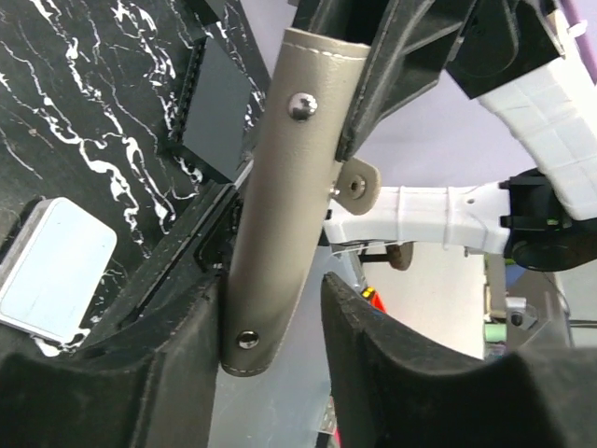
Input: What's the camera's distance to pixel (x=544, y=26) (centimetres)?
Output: 23.2 cm
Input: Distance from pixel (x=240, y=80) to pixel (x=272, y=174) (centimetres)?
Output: 49.3 cm
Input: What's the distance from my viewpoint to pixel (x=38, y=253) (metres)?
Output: 0.299 m
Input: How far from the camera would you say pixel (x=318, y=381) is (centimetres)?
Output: 78.8 cm
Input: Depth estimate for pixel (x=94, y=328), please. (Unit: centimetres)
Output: 36.2 cm
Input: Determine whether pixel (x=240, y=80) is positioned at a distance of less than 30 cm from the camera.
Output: no
